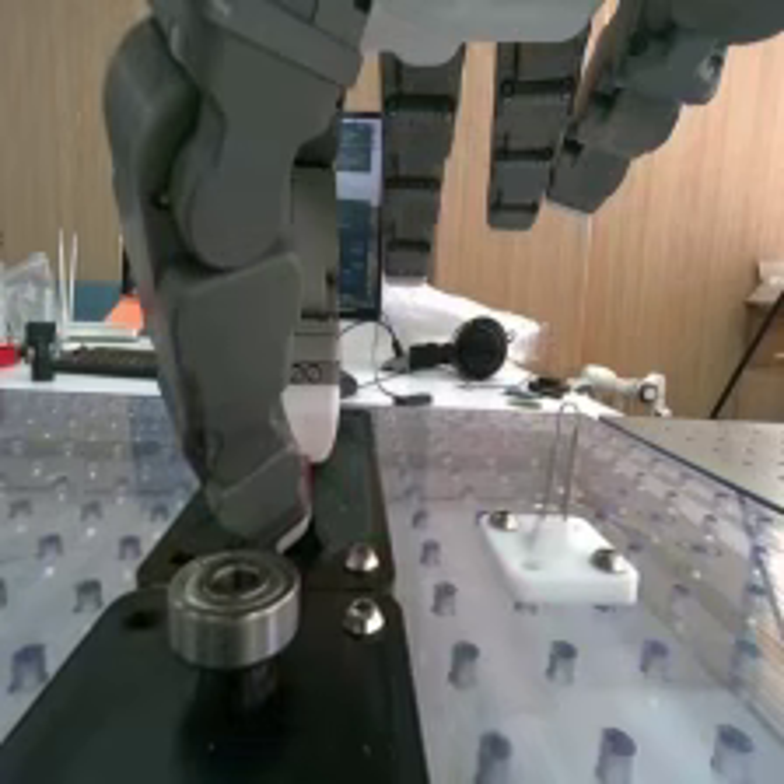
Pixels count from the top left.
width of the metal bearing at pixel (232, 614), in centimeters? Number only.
2.2
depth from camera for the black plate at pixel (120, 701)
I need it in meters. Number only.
0.085
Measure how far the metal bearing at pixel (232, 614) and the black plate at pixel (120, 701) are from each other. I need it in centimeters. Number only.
2.5
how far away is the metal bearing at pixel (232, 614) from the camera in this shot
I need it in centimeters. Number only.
8.1
